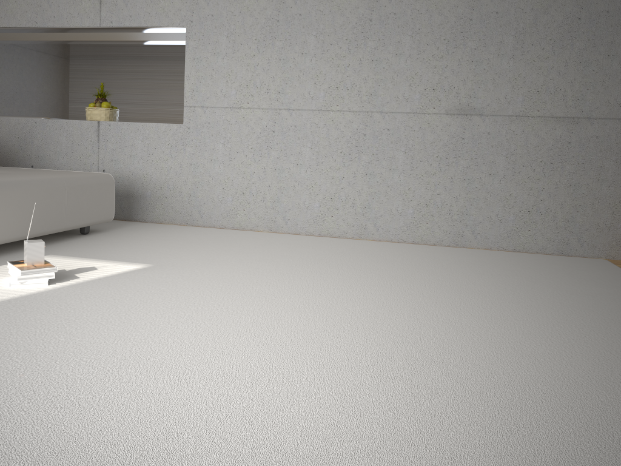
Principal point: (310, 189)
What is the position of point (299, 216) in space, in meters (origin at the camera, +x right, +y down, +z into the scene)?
(-0.10, 0.25, 5.13)

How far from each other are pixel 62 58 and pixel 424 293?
29.9ft

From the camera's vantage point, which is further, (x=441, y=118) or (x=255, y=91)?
(x=255, y=91)

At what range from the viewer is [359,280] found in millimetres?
3417

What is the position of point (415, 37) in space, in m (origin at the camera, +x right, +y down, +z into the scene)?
(0.94, -1.36, 4.79)

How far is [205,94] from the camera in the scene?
526 cm

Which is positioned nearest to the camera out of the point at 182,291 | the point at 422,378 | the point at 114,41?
the point at 422,378

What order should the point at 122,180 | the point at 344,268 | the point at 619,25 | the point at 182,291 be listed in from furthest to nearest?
the point at 122,180, the point at 619,25, the point at 344,268, the point at 182,291

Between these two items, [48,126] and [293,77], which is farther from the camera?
[48,126]

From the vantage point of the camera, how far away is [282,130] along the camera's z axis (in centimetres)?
511

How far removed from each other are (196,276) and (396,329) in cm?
139

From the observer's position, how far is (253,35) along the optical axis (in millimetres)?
5112

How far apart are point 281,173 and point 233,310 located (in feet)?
8.53

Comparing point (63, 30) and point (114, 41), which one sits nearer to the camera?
point (63, 30)

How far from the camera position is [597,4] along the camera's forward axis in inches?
176

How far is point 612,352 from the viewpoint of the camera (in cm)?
231

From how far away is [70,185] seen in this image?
13.9 ft

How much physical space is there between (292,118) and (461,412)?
3.71 meters

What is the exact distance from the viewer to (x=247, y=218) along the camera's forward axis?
5241mm

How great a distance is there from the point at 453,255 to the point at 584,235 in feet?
3.93

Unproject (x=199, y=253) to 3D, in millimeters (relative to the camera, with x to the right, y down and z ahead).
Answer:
(-837, 475, 4032)

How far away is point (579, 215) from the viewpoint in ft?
15.1

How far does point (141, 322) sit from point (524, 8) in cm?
400
